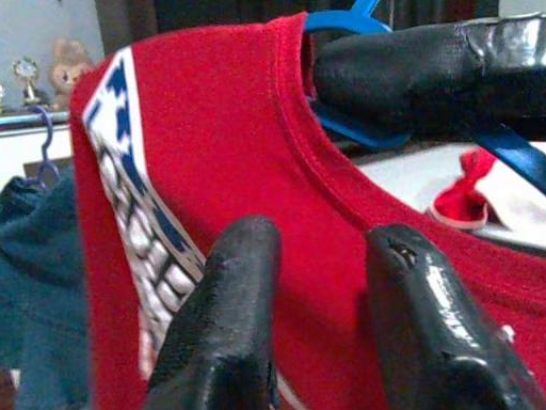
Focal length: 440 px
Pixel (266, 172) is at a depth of 13.6cm.
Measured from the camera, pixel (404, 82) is 11.4cm away.
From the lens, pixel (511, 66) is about 10.0cm away.
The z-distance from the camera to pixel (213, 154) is 15.5cm.
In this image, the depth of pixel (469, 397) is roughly 5.9cm.
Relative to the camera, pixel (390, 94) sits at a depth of 11.7cm.
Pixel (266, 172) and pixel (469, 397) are 9.1cm apart.
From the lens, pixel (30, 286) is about 53.7cm away.
